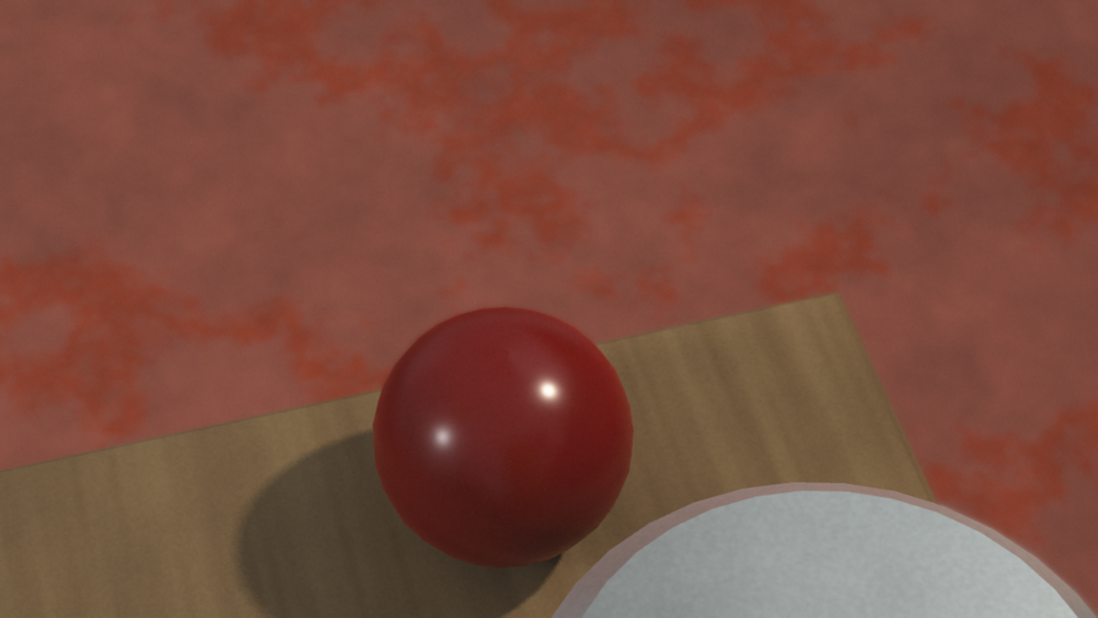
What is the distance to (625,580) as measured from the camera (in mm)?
249

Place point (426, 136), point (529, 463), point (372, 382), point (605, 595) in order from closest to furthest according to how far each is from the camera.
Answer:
point (605, 595)
point (529, 463)
point (372, 382)
point (426, 136)

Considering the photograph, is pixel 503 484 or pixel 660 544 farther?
pixel 503 484

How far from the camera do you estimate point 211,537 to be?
1.310 ft

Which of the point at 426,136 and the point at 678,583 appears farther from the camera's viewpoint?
the point at 426,136

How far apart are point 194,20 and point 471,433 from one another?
50.45 inches

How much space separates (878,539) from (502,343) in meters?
0.128

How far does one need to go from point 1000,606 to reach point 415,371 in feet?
0.479

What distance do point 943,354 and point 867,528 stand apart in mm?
1188

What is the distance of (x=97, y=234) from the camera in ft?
4.864

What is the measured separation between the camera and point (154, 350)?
1423 mm

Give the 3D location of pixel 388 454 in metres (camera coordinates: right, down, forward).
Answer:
(-0.026, 0.023, 0.375)

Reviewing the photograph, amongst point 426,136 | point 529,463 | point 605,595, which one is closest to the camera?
point 605,595

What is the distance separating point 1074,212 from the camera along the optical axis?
1499mm

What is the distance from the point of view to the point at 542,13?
161.4 centimetres

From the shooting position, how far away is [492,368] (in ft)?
1.210

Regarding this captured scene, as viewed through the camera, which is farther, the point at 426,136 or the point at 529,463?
the point at 426,136

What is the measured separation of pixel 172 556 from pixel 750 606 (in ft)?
0.565

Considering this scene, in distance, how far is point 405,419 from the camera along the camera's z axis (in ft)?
1.220

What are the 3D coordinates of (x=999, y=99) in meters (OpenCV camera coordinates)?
(0.299, -0.139, 1.563)

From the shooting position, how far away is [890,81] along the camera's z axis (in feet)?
5.164

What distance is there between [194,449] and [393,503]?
48 mm

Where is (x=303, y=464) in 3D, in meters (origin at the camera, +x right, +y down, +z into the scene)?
(-0.043, 0.027, 0.409)
